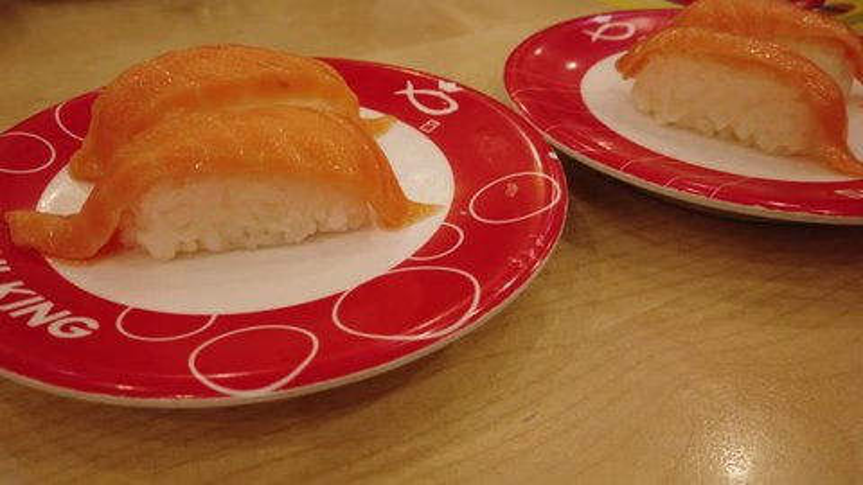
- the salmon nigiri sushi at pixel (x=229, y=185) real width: 3.0 centimeters
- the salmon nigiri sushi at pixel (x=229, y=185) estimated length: 8.5 centimeters
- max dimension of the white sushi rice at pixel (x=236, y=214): 5.5 centimeters
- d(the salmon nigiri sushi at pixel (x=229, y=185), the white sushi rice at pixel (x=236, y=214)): 0.7 centimeters
